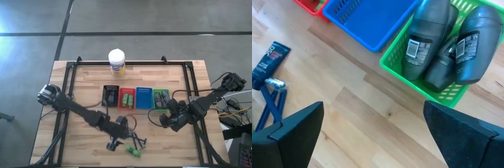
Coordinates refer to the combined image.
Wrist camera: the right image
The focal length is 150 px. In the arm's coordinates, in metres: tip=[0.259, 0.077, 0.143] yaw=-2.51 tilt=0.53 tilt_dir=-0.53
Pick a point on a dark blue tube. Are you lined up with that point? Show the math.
Dark blue tube: pixel (267, 65)
Going straight down, the gripper lands at: (390, 106)
Offset right in the picture ≈ -0.232 m
Offset up in the picture ≈ 0.076 m
Picture right, in the arm's axes = (cos(yaw), sin(yaw)) = (cos(-2.51), sin(-2.51)) = (-0.807, -0.590)
Picture up, in the arm's axes = (-sin(yaw), cos(yaw)) = (0.590, -0.807)
Move = offset right · picture right + offset up · picture up = -0.232 · (-0.807, -0.590) + 0.076 · (0.590, -0.807) = (0.232, 0.076) m
Target = tip + move = (0.259, 0.077) + (0.232, 0.076) = (0.491, 0.153) m
Length of the move = √(0.232² + 0.076²) = 0.244 m
Lined up (within 0.02 m)? 0.244 ≥ 0.02, so no
